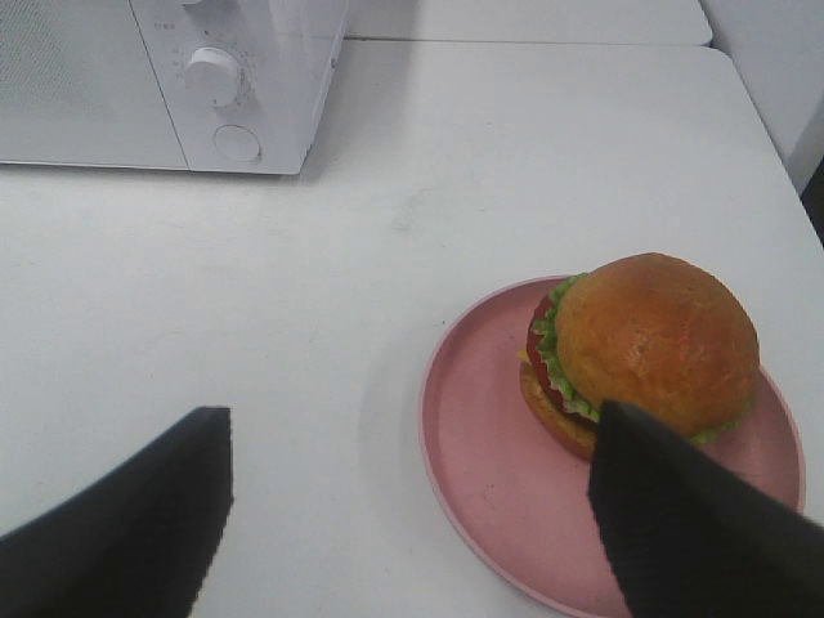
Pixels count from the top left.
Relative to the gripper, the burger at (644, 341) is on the right.
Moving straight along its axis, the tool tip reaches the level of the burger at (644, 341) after 0.176 m.
